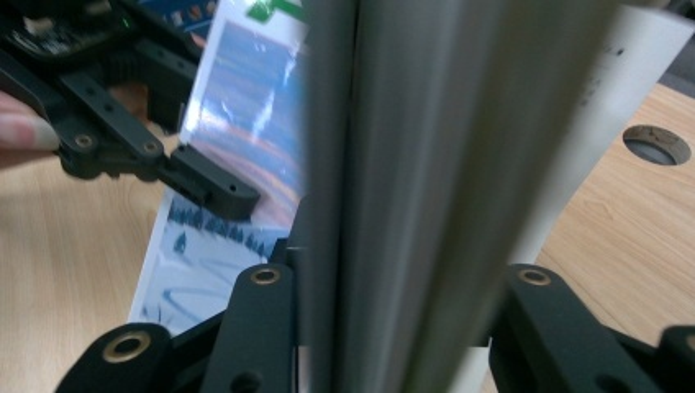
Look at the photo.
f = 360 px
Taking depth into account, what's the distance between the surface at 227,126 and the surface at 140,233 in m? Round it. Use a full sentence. Going straight from the surface at 227,126 to the surface at 140,233 covers 0.17 m.
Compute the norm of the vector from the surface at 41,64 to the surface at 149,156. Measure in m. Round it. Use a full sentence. The real-world distance between the surface at 41,64 and the surface at 149,156 is approximately 0.05 m.
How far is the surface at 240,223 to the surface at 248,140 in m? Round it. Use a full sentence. As the crow flies, the surface at 240,223 to the surface at 248,140 is 0.04 m.
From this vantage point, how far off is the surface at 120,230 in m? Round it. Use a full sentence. The distance from the camera to the surface at 120,230 is 0.28 m.
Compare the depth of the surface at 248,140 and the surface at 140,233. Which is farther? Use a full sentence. Between the surface at 140,233 and the surface at 248,140, the one that lies farther from the camera is the surface at 140,233.
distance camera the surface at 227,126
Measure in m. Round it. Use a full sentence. The image puts the surface at 227,126 at a depth of 0.16 m.
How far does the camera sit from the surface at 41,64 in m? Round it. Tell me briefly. The scene depth at the surface at 41,64 is 0.14 m.
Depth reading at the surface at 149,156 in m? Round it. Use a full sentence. The surface at 149,156 has a depth from the camera of 0.15 m.
